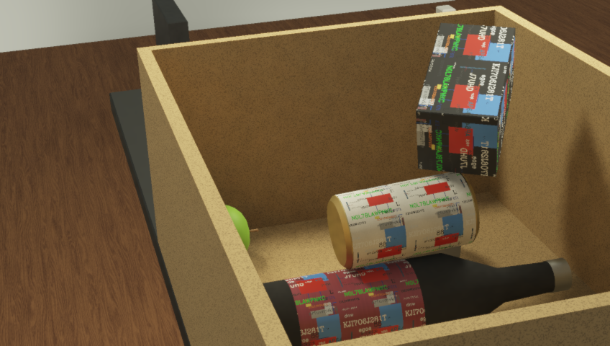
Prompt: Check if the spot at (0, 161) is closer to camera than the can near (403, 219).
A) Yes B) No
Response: B

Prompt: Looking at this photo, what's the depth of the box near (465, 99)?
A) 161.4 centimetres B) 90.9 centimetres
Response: B

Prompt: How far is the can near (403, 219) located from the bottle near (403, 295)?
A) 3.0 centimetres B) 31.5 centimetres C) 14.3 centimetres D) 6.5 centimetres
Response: D

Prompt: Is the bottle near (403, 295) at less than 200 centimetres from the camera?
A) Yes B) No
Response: A

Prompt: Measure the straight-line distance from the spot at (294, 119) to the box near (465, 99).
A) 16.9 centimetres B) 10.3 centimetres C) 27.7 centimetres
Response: C

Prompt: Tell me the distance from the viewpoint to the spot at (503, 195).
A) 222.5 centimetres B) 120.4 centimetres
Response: B

